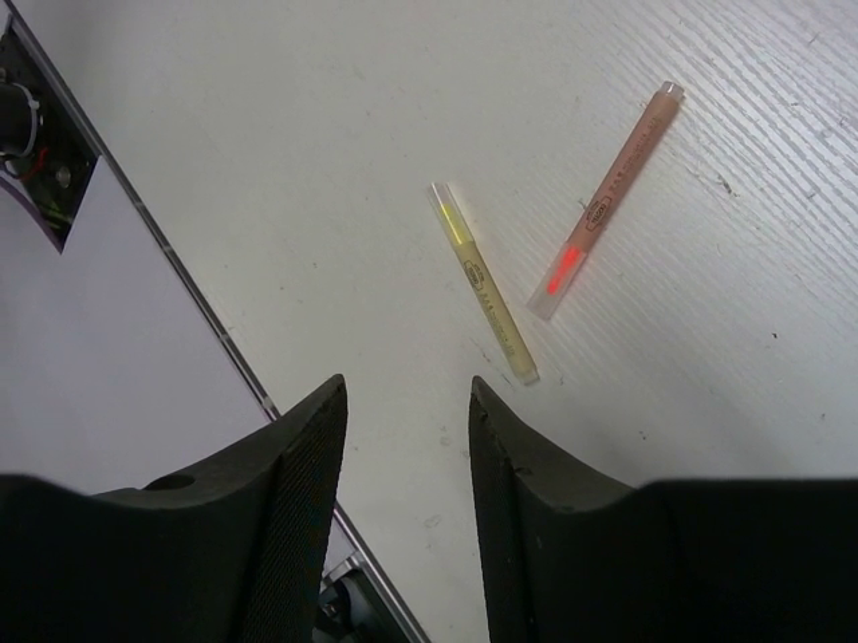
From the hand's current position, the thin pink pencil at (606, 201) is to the right.
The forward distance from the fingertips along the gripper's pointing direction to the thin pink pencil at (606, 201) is 12 cm.
